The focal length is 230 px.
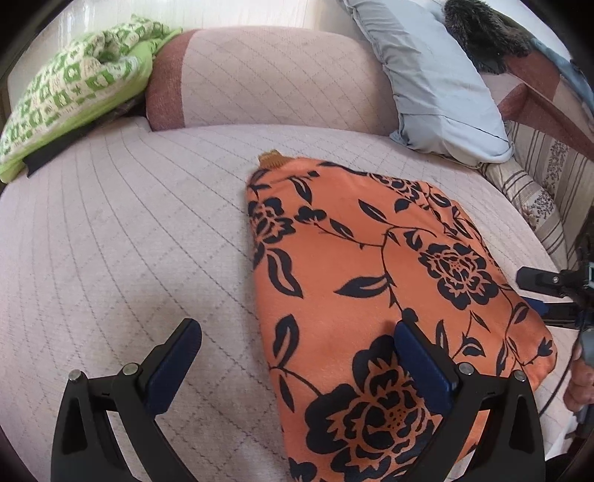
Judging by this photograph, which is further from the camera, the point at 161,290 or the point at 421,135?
the point at 421,135

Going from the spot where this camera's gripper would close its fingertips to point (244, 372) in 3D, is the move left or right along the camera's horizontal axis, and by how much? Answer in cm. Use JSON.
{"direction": "left", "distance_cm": 3.1}

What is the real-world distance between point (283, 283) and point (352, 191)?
11.4cm

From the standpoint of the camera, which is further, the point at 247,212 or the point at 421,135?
the point at 421,135

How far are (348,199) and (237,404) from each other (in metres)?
0.171

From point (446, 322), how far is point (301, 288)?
0.090 meters

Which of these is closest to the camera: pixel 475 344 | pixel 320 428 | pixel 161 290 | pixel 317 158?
pixel 320 428

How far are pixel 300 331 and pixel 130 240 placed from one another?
162mm

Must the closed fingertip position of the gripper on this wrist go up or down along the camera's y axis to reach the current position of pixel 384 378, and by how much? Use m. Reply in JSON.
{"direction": "down", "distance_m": 0.025}

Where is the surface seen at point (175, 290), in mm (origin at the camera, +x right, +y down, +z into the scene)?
(-86, 27, 142)

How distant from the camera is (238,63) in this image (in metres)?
0.270

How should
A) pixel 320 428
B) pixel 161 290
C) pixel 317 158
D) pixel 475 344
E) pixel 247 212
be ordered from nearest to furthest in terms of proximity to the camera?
pixel 320 428 < pixel 475 344 < pixel 161 290 < pixel 247 212 < pixel 317 158

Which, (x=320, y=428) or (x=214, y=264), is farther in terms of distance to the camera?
(x=214, y=264)

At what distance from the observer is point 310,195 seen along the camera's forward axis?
175 mm

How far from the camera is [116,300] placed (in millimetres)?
125

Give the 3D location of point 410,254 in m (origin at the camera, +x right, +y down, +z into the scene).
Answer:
(0.078, 0.002, 0.141)

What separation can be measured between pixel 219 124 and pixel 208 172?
0.186 metres

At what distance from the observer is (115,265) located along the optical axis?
14.0cm

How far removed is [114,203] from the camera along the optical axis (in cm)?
17.9

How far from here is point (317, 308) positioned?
0.110 meters

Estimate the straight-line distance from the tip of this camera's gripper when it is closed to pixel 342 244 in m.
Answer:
0.050

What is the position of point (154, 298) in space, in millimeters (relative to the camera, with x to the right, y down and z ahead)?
(-100, 33, 135)

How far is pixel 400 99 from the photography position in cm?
30.5

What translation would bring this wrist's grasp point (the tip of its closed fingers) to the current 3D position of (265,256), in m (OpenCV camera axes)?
(-0.018, -0.032, 0.003)

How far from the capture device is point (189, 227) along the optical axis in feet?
0.581

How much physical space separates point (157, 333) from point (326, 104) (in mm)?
422

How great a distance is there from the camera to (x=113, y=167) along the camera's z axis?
21.9cm
